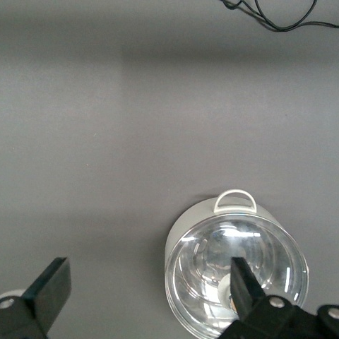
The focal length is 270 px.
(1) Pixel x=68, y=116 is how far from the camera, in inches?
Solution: 22.2 in.
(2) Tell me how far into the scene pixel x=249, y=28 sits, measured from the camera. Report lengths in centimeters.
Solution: 54.1 cm.
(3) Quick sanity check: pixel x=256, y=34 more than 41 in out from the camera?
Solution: Nope.
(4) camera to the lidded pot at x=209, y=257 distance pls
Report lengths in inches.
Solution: 22.6 in.
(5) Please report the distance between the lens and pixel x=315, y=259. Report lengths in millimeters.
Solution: 591 mm.
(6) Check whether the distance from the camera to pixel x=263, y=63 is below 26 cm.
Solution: Nope.
